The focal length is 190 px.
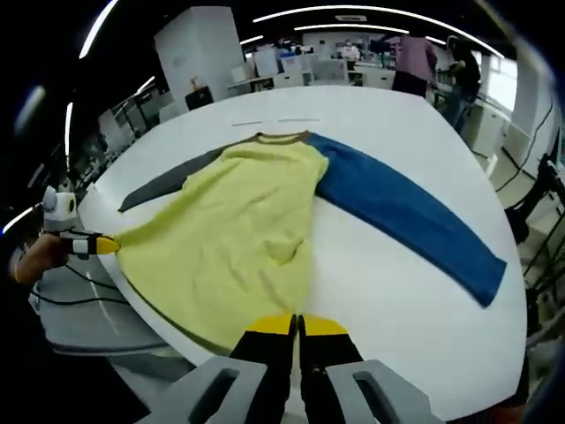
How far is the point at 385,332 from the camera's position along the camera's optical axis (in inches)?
5.57

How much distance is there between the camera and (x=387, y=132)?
348 millimetres

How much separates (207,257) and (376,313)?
7.44 inches

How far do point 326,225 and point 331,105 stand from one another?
0.481m

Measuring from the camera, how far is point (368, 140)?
335 mm

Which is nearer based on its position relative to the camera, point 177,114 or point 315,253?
point 315,253

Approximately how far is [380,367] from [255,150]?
0.370 metres

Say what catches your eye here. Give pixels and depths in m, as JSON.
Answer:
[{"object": "grey sleeve", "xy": [163, 185], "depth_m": 0.386}, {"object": "blue sleeve", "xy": [406, 216], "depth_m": 0.209}]

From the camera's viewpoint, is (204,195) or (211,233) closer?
(211,233)

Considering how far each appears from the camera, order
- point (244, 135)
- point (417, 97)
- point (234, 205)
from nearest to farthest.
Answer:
1. point (234, 205)
2. point (244, 135)
3. point (417, 97)

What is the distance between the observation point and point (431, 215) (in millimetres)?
201

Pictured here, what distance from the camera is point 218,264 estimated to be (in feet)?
0.615

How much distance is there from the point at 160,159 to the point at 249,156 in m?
0.457

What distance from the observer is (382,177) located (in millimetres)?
259

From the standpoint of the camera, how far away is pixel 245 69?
6.188ft

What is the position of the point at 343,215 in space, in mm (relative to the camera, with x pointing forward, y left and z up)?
(233, -66, 14)

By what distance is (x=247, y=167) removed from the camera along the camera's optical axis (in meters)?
0.325

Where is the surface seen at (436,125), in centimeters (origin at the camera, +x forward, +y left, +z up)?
(35.4, -40.8, 28.6)
